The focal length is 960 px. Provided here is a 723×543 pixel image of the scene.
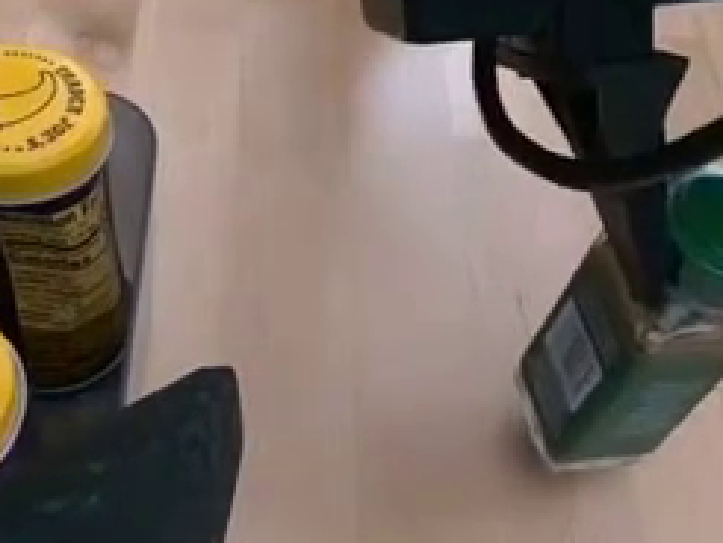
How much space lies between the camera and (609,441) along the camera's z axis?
299 millimetres

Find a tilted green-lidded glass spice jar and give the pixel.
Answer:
(656,329)

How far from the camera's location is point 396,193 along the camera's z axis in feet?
1.31

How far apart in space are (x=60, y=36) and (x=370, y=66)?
0.448 ft

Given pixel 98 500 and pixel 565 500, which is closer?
pixel 98 500

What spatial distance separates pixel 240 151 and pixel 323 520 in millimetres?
163

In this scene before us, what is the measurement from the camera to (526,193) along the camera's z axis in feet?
1.34

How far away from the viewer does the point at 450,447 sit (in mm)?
334

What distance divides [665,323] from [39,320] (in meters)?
0.18

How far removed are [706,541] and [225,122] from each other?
0.25 metres

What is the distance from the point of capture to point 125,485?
3.30 inches

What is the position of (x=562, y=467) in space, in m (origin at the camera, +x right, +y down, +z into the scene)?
(0.068, 0.066, 0.316)

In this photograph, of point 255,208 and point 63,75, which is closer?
point 63,75

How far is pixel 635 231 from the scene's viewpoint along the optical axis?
0.24 m

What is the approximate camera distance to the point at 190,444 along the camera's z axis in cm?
9.6

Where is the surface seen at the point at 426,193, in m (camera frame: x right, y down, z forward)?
(0.028, -0.033, 0.402)

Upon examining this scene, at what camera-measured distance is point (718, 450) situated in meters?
0.34

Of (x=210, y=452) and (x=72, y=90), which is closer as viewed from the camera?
(x=210, y=452)
